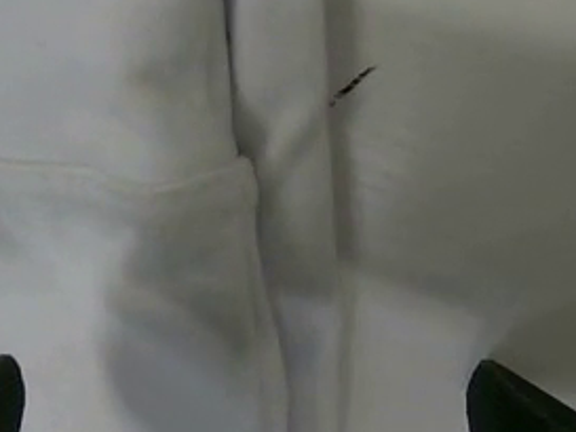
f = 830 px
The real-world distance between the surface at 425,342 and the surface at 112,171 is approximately 2.6 inches.
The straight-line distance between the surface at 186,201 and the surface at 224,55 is 1.1 inches.
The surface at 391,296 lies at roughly 5.8 inches from the camera.
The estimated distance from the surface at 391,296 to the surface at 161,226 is 1.7 inches.
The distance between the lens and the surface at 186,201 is 5.9 inches.
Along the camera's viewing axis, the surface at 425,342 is 5.8 inches out.
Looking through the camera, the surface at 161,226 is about 6.1 inches away.
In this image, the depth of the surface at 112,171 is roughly 6.1 inches.
